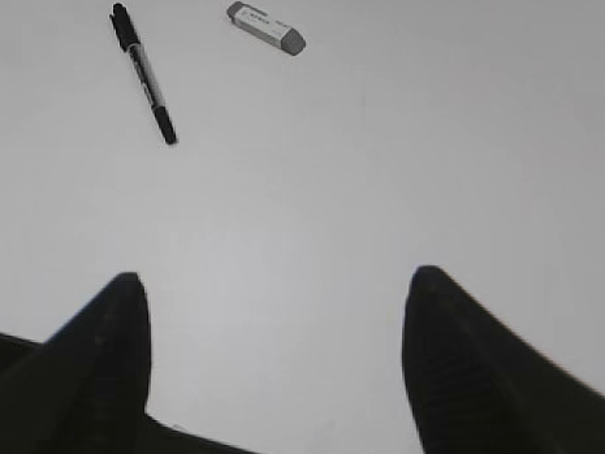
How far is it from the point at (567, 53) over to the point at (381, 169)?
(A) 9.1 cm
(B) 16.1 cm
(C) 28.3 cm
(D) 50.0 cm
(B) 16.1 cm
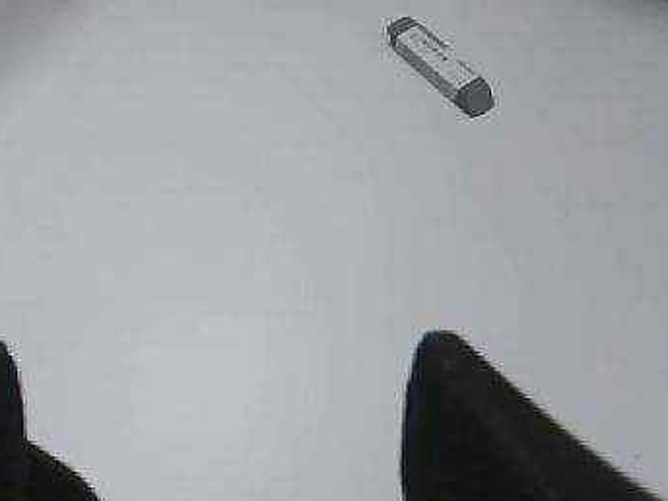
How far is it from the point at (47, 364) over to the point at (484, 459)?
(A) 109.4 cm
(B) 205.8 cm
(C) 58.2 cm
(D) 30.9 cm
(D) 30.9 cm
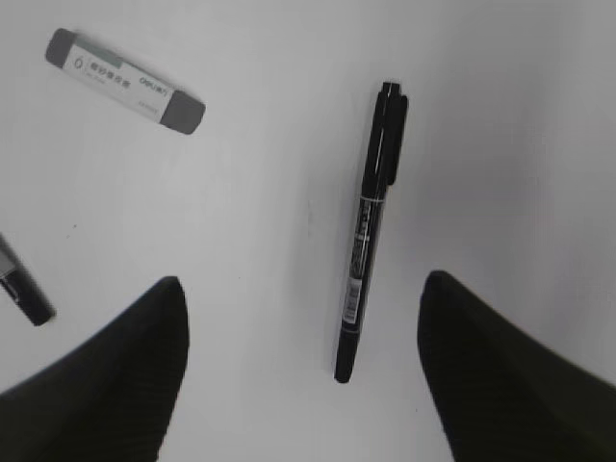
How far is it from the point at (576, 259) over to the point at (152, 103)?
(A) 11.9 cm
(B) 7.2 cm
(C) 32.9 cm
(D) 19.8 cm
(D) 19.8 cm
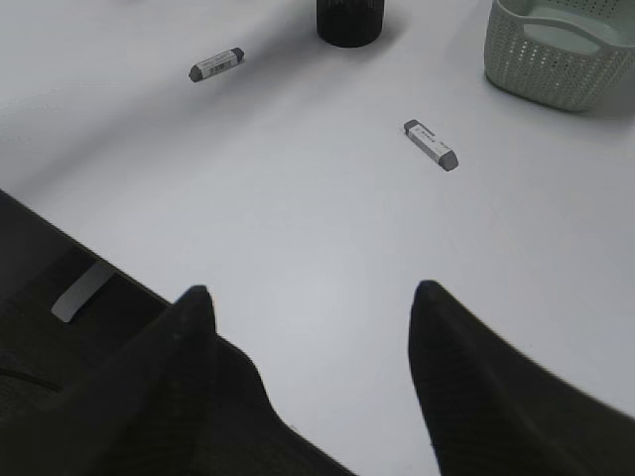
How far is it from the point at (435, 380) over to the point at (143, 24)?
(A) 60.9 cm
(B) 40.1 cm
(A) 60.9 cm
